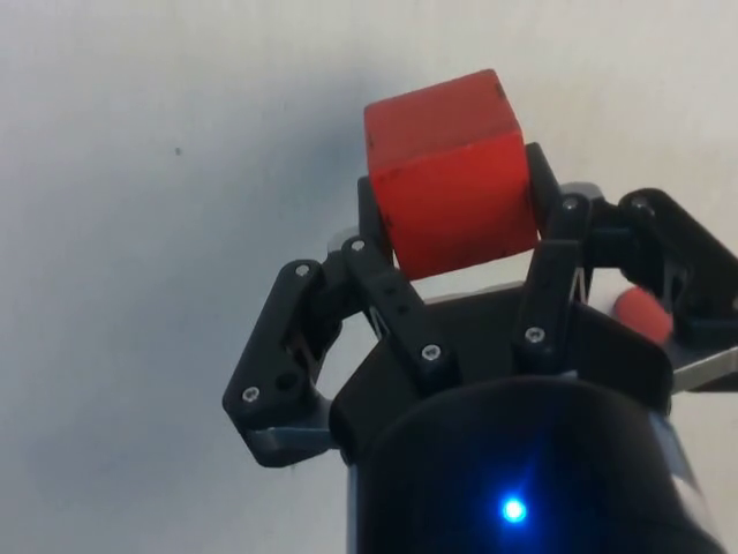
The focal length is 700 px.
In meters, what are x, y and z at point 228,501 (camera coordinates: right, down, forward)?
(-0.098, 0.147, 0.488)

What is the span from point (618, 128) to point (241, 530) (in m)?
0.36

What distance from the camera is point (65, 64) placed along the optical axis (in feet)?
1.07

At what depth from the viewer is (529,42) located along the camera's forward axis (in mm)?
332

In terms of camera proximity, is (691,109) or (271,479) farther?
(271,479)

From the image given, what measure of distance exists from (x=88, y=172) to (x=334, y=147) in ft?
0.41

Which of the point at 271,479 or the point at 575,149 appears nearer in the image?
the point at 575,149

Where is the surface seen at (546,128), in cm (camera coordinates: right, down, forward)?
(8.8, -8.1, 35.6)

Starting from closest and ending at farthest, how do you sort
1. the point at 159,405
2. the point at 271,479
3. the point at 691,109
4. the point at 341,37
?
the point at 341,37
the point at 691,109
the point at 159,405
the point at 271,479

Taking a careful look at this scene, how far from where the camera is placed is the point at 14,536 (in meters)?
0.49

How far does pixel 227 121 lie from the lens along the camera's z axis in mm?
344

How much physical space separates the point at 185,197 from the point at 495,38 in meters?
0.17

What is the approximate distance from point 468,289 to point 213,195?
152 mm

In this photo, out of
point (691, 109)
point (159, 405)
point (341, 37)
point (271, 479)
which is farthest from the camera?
point (271, 479)

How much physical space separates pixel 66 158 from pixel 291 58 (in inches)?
4.85

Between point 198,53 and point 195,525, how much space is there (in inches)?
12.91

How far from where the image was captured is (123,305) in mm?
398

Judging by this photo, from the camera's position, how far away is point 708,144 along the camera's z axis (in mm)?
366

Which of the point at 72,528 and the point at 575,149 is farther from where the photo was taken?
the point at 72,528

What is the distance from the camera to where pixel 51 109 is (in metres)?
0.34

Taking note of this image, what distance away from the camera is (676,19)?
33.1cm

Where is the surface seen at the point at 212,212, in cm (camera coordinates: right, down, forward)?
(-8.4, -4.0, 37.0)

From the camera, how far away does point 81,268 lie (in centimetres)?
38.4
